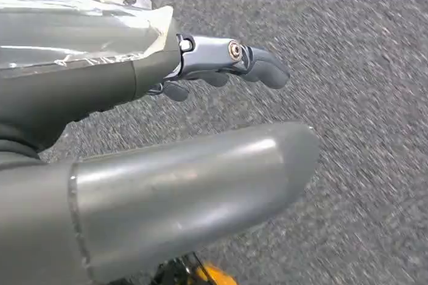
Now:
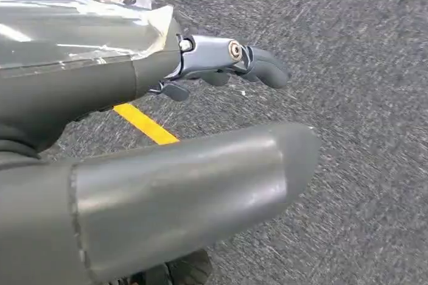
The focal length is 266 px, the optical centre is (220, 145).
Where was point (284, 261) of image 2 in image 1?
out of view
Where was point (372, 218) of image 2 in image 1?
out of view
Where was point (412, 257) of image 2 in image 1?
out of view
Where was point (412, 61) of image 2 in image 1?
out of view
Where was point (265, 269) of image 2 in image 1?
out of view
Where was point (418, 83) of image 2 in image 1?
out of view
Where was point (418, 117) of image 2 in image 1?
out of view
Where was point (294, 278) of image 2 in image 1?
out of view
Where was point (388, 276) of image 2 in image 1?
out of view
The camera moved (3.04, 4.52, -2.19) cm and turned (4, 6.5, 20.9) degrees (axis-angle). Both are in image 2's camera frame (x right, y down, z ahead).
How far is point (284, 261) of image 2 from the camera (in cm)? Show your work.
Match in image 1: out of view, so can't triangulate
Depth ≈ 41.9 cm
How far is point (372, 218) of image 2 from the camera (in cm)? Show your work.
Match in image 1: out of view, so can't triangulate
Depth ≈ 40.8 cm
